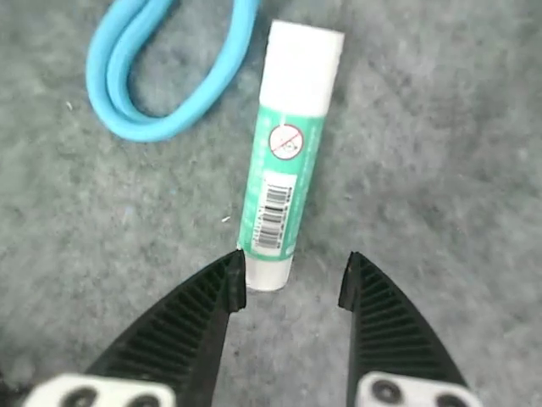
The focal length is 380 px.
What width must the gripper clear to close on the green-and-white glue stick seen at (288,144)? Around 1.9 centimetres, I'd say.
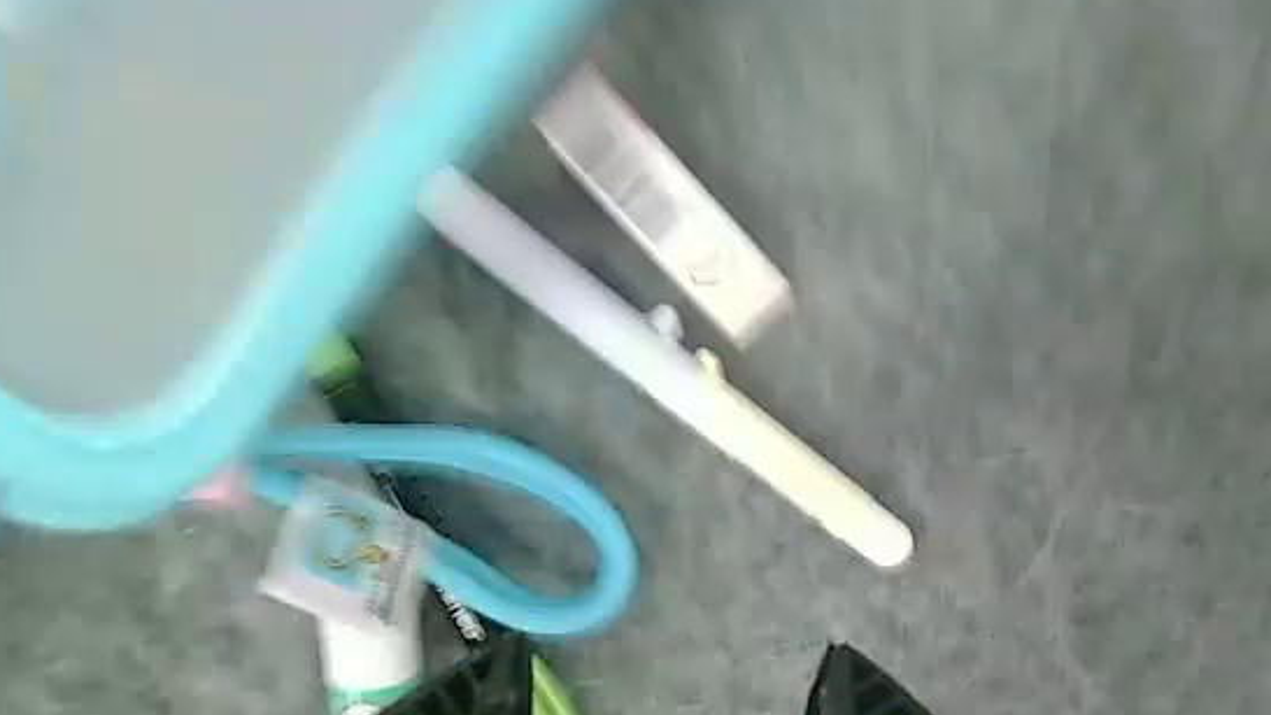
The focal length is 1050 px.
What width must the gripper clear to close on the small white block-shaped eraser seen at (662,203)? Around 1.8 centimetres, I'd say.
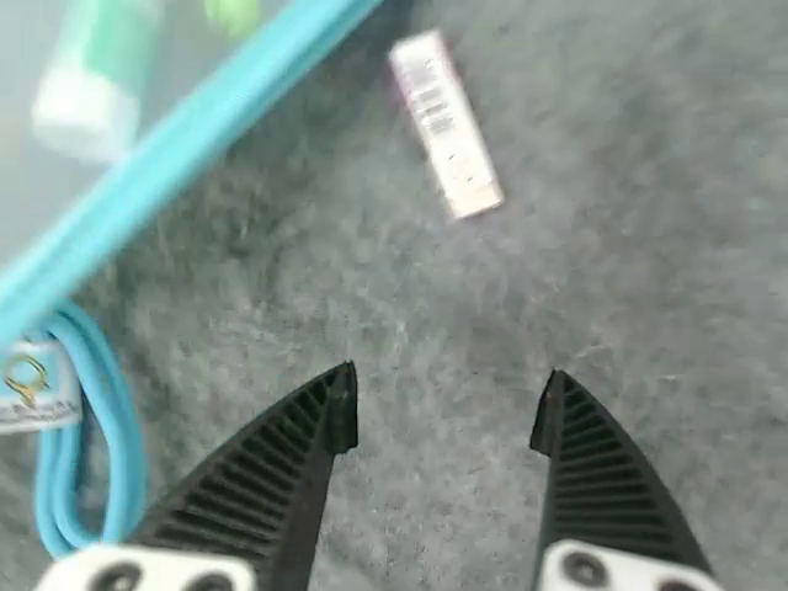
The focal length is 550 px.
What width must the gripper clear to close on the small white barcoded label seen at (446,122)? Around 2.0 centimetres, I'd say.
